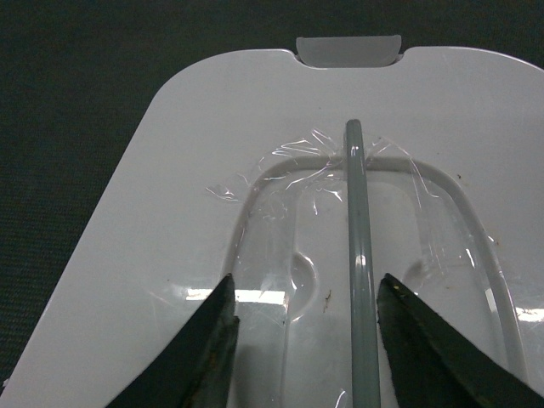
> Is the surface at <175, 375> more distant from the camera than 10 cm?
No
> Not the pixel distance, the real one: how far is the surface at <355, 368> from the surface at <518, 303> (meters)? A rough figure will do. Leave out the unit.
0.06
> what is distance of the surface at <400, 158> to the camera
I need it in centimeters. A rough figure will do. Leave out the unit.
15
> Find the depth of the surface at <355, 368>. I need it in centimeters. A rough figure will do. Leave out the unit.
9
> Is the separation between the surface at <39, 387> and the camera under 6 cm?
No
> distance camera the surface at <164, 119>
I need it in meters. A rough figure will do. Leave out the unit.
0.18
